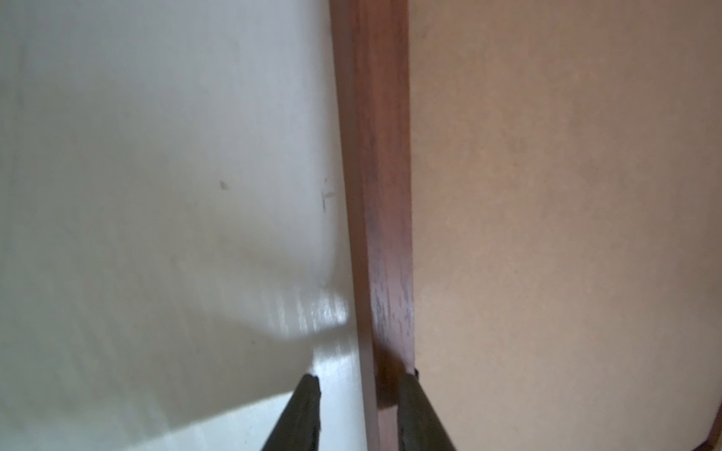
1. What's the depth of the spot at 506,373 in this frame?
133 mm
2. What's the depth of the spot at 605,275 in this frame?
144 mm
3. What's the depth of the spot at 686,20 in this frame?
123 mm
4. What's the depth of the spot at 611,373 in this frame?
169 mm
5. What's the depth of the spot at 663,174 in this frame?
142 mm
